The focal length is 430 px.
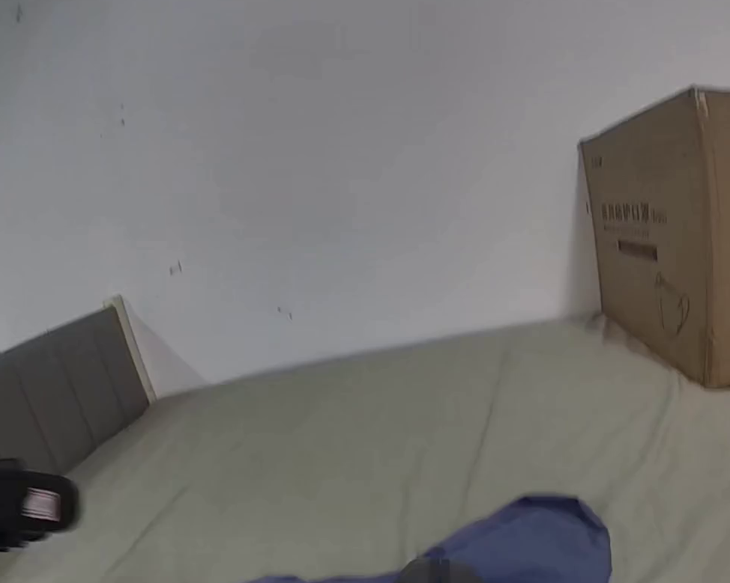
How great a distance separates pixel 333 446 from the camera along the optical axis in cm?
68.6

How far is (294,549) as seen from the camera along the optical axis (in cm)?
43.8

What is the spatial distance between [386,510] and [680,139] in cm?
72.7

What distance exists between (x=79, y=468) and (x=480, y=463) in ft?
3.348

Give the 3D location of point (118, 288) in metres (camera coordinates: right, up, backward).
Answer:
(-0.874, 0.050, -1.384)

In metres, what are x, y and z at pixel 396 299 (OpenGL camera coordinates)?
(0.091, -0.023, -1.237)

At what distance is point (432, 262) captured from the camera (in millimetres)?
1204

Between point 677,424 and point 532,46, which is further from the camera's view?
point 532,46

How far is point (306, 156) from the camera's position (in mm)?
1211

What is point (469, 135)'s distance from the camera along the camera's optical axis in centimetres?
112.8

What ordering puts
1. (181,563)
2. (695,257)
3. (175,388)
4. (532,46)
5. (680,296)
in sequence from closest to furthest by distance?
1. (181,563)
2. (695,257)
3. (680,296)
4. (532,46)
5. (175,388)

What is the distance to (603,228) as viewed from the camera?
3.327 feet

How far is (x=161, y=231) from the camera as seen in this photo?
1.324 meters

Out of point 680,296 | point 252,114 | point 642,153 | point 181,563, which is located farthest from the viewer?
point 252,114

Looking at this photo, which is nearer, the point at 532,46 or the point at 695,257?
the point at 695,257

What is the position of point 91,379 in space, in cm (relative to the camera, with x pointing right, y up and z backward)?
(-84.6, -21.9, -113.2)

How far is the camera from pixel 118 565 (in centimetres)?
46.7

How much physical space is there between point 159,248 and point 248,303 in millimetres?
371

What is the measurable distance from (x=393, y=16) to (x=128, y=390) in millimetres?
1397

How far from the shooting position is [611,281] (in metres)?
1.004

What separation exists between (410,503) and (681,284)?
60.5cm

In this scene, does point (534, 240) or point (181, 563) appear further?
point (534, 240)

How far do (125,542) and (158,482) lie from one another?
0.626 feet
